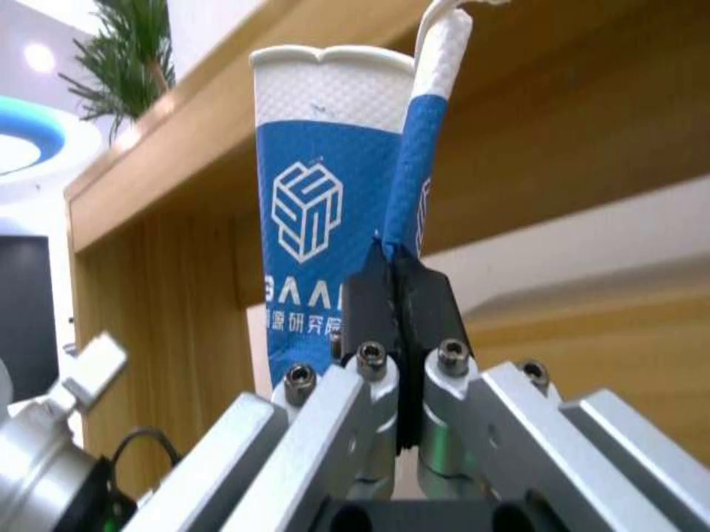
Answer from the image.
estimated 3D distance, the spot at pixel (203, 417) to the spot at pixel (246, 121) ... 57.4 centimeters.
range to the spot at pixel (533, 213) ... 42.5 centimeters.
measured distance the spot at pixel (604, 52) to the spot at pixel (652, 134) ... 7.8 centimeters.
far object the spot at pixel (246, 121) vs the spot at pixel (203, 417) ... The spot at pixel (203, 417).
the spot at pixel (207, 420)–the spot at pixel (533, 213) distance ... 71.6 centimeters.
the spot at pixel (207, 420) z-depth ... 78.6 centimeters.
